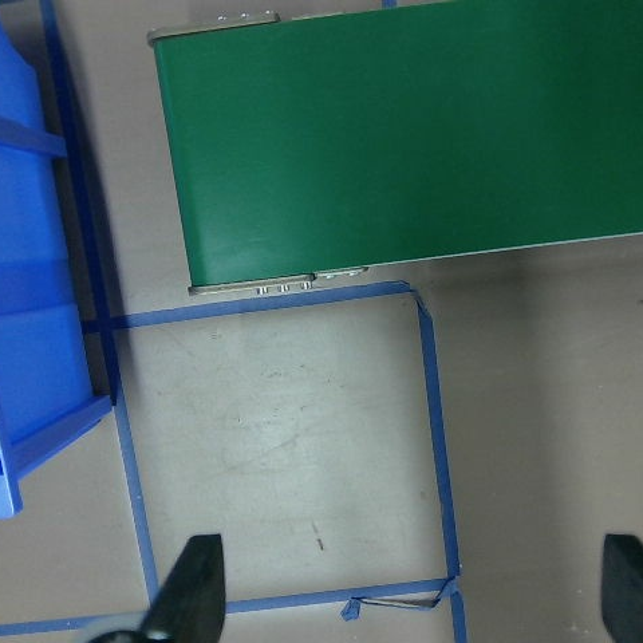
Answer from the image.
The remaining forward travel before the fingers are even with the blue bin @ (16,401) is 8.1 in.
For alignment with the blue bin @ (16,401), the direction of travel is left.
